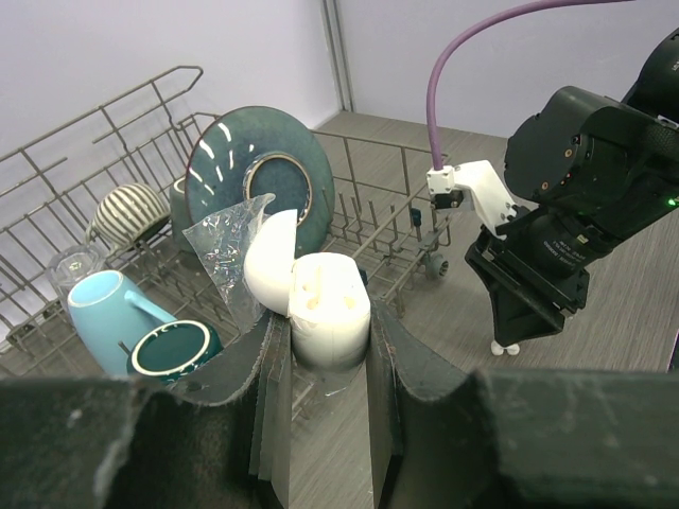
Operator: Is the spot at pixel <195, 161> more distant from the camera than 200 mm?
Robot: Yes
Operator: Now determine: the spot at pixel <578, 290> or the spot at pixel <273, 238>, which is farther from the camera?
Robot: spot at pixel <578, 290>
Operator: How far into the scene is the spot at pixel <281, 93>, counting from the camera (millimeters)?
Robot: 859
